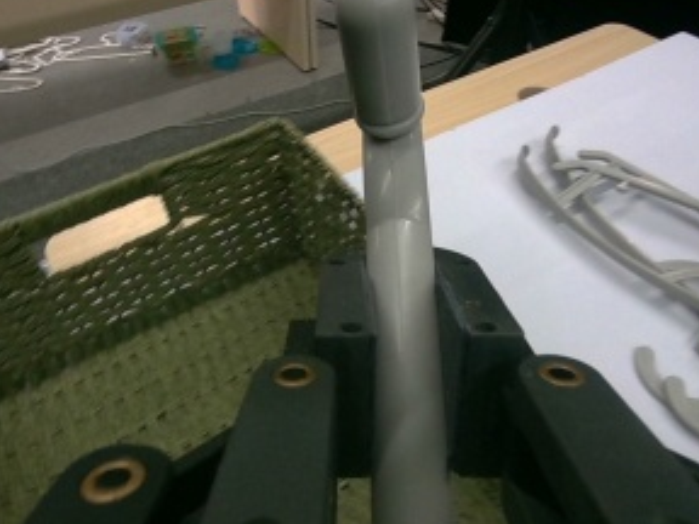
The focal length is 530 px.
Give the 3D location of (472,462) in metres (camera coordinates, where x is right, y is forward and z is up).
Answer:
(0.019, 0.081, -0.031)

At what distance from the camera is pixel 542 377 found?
0.07m

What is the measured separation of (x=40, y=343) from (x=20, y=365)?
0.02 meters

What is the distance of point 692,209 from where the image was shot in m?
0.44

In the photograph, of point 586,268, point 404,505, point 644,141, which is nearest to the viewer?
point 404,505

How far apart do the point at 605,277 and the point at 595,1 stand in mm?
1179

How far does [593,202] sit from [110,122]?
1620 mm

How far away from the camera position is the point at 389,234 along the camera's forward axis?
103 mm

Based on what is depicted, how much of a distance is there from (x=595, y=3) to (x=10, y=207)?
64.02 inches

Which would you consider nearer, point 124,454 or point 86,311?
point 124,454

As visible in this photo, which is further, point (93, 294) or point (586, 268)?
point (586, 268)

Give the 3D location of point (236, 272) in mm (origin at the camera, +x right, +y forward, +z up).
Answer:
(-86, 401, -8)

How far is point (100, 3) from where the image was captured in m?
1.41

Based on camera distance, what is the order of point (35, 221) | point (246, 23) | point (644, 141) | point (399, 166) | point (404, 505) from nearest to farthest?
point (404, 505) < point (399, 166) < point (35, 221) < point (644, 141) < point (246, 23)

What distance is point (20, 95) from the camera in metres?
1.79

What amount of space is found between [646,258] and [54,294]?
1.421 feet

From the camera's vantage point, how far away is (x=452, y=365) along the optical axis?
8.2 cm

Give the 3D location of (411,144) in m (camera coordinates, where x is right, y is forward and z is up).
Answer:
(0.014, 0.115, 0.026)

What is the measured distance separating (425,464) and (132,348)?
1.070 ft

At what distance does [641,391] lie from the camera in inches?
13.82

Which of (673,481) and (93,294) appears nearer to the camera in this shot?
(673,481)

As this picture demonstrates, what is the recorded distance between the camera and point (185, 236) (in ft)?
1.18

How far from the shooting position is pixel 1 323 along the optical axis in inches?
12.64
